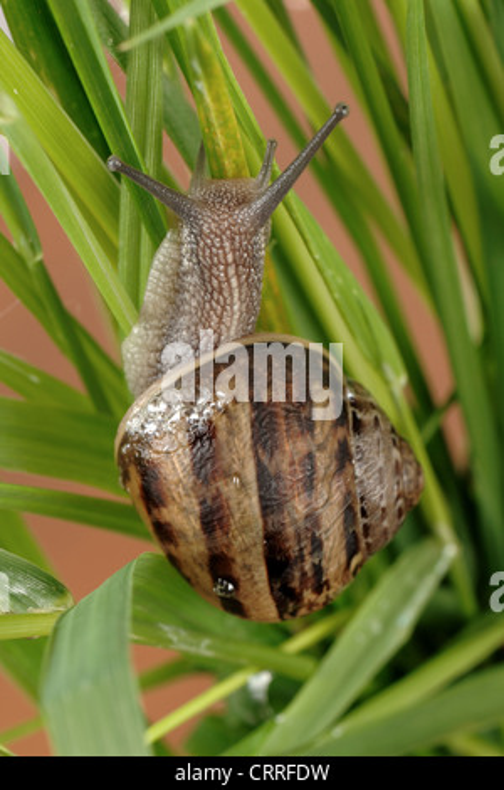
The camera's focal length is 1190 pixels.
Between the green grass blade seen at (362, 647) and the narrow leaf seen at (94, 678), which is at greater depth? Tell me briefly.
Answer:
I think the green grass blade.
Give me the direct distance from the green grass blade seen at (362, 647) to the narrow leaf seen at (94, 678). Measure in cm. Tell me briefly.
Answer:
I'd say 4.7 cm.
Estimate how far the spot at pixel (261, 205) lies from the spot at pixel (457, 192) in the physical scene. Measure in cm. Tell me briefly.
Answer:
That's roughly 3.1 cm.
